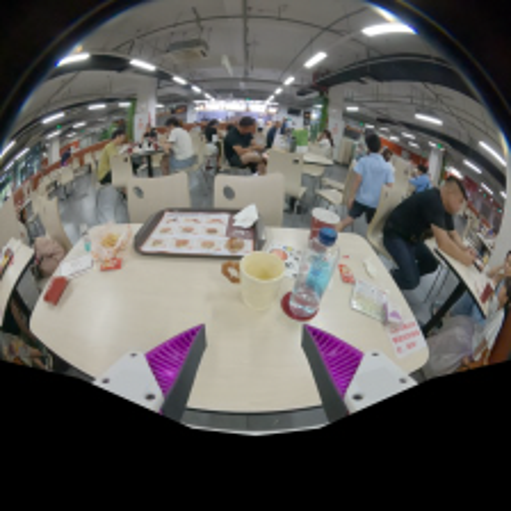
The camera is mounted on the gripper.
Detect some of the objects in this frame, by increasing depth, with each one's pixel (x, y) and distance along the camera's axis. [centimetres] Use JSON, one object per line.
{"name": "clear plastic water bottle", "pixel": [318, 265], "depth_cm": 32.4}
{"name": "yellow cup", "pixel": [261, 279], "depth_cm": 46.2}
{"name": "red sauce packet", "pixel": [115, 263], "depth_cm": 48.8}
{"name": "red sauce packet", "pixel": [345, 274], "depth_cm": 55.0}
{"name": "red and white paper cup", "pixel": [322, 217], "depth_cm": 56.3}
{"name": "brown serving tray", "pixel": [256, 233], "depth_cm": 65.0}
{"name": "white crumpled napkin", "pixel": [245, 217], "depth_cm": 70.7}
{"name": "beige chair", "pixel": [147, 197], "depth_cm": 86.0}
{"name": "beige chair", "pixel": [268, 192], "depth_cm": 91.1}
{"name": "beige chair", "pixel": [391, 197], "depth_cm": 121.5}
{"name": "beige chair", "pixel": [119, 165], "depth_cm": 170.8}
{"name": "beige chair", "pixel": [290, 165], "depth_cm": 172.4}

